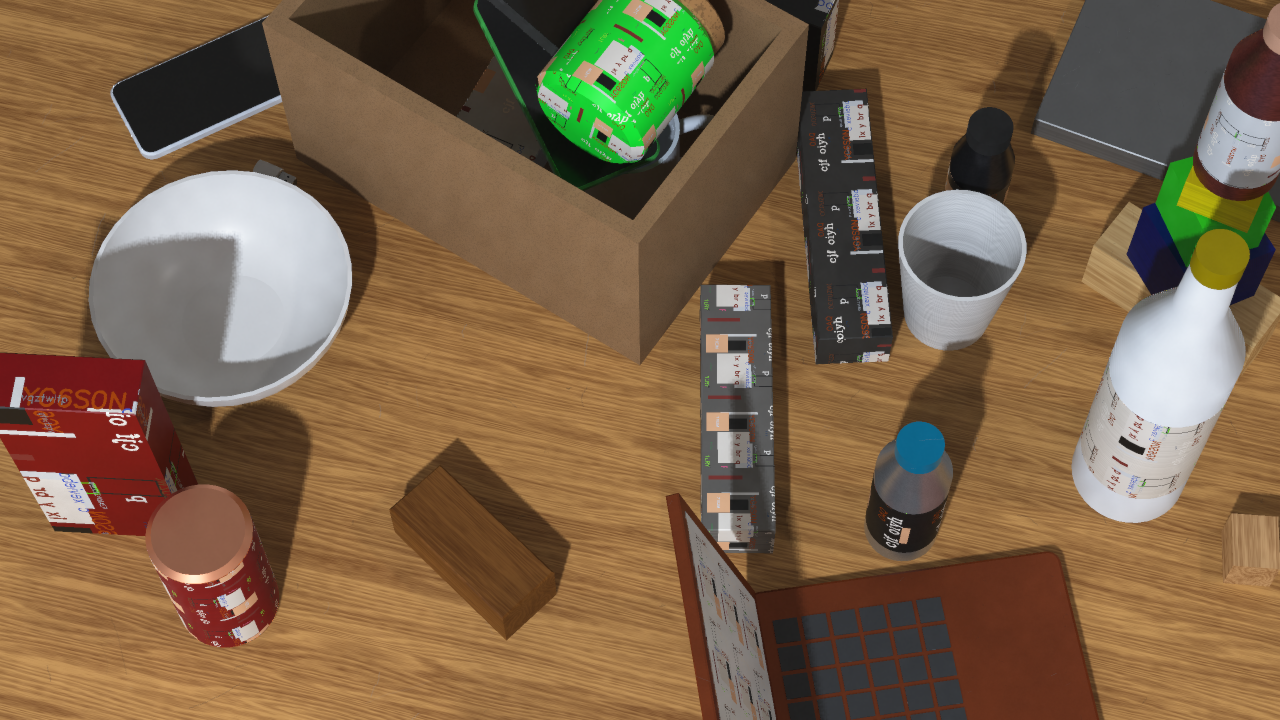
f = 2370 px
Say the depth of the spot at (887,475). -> 1.49 metres.
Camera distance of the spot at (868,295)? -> 1.62 metres.
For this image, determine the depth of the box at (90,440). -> 1.45 metres.
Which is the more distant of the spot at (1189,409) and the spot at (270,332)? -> The spot at (270,332).
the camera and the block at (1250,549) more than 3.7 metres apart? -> No.
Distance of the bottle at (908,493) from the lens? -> 1.49 metres.
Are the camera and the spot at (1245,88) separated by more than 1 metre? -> Yes.
